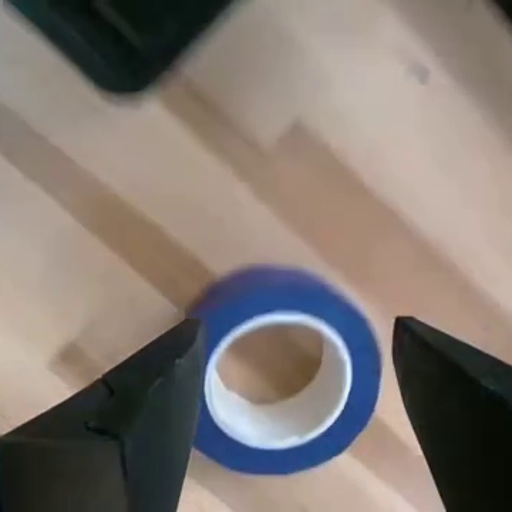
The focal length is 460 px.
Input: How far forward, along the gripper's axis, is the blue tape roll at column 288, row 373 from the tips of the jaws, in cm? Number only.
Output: 3.9
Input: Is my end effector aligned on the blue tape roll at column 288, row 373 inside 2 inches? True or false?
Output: True.
